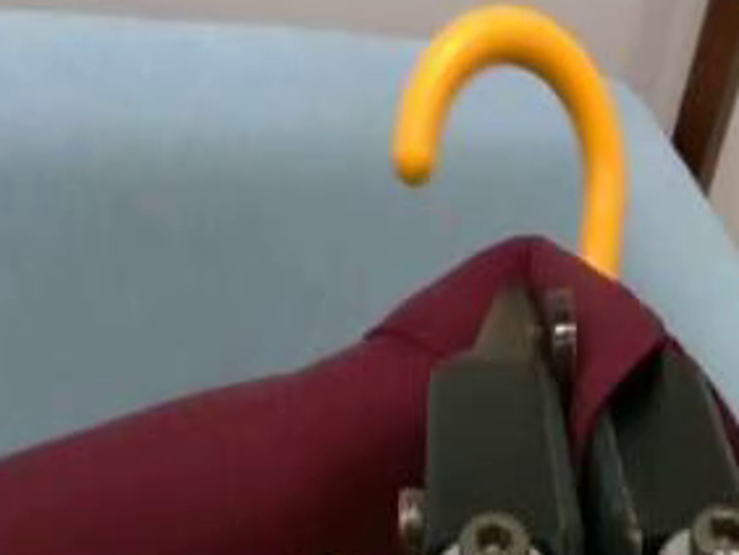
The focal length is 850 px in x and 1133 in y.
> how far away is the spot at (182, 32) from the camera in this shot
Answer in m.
0.561 m.
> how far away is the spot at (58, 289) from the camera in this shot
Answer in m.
0.500 m.
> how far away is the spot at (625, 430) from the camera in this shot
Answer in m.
0.105 m.
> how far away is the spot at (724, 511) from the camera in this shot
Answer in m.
0.089 m.
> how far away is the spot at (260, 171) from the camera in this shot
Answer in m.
0.537 m.
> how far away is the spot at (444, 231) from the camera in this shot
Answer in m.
0.602 m.
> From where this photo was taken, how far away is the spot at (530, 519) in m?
0.094 m.
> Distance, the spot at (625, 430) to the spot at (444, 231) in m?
0.498 m.
